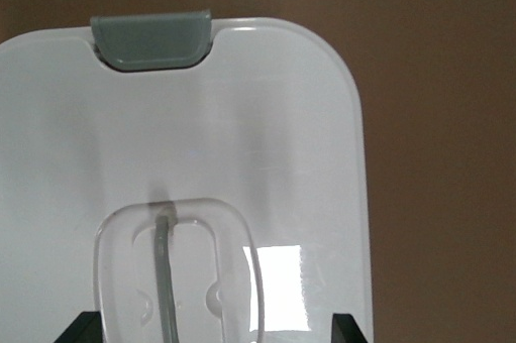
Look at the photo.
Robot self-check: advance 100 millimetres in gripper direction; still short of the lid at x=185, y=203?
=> no
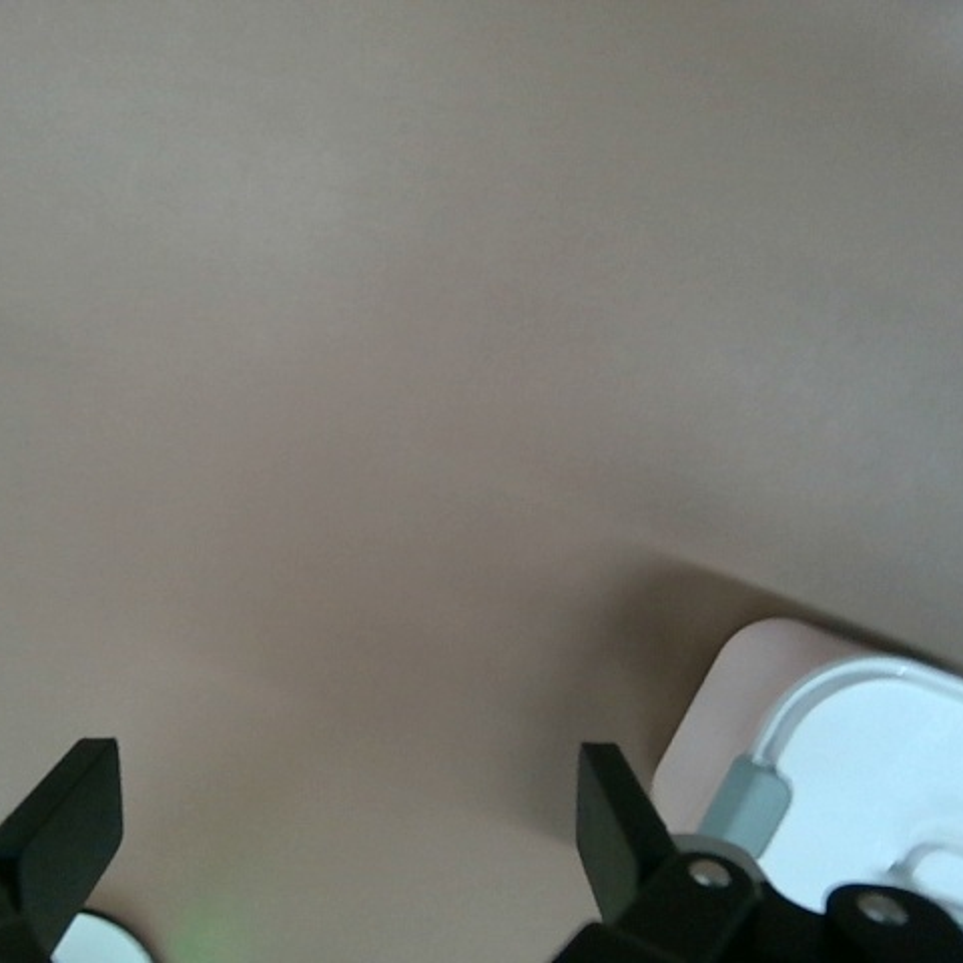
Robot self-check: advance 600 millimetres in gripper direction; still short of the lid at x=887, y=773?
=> no
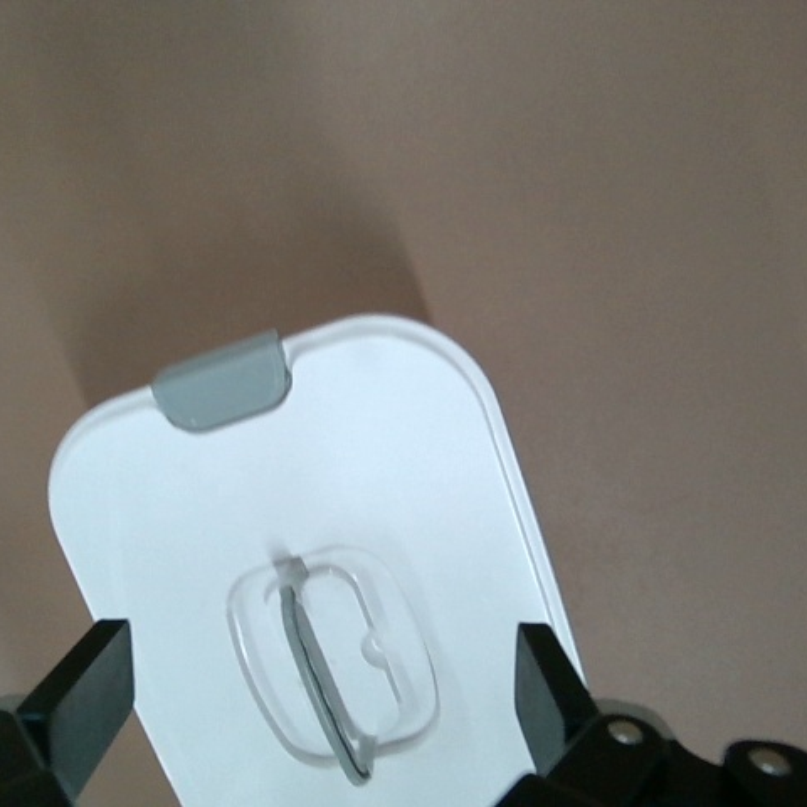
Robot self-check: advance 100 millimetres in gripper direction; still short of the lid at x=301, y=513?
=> yes
